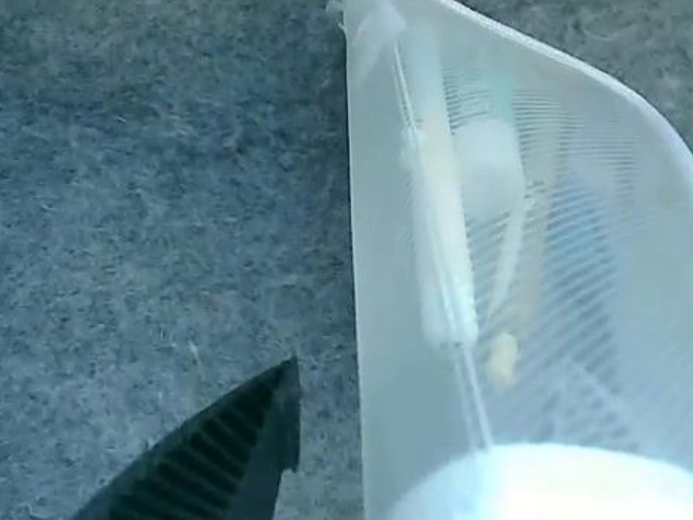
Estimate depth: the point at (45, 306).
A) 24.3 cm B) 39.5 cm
A
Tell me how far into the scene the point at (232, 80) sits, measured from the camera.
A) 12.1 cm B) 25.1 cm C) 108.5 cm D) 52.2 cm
B
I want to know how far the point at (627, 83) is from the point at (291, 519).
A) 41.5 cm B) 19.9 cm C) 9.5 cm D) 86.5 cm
B
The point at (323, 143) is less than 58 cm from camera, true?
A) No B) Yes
B
